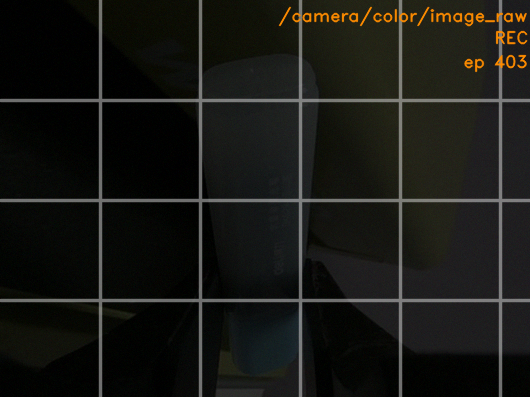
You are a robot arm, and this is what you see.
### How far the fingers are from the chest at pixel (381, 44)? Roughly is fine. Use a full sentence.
The straight-line distance between the gripper tips and the chest at pixel (381, 44) is 71 millimetres.

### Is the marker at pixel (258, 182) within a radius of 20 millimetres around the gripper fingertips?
no

